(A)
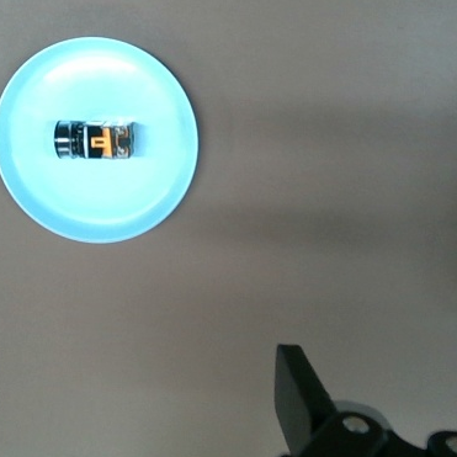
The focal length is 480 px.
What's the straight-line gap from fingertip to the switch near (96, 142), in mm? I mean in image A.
about 272 mm
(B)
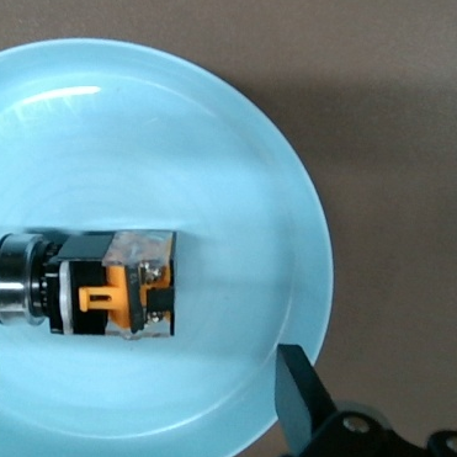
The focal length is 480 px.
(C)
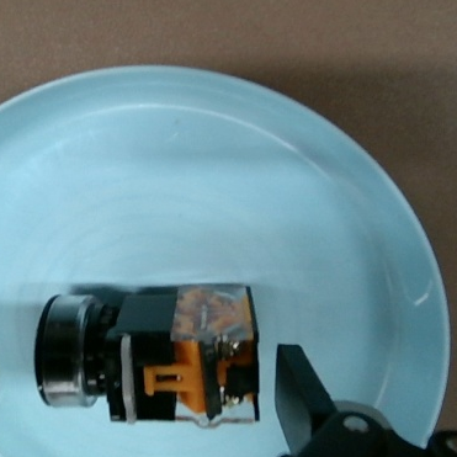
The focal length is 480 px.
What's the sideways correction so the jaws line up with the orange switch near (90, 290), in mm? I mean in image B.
16 mm left
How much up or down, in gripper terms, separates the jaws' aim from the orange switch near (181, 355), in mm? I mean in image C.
17 mm up
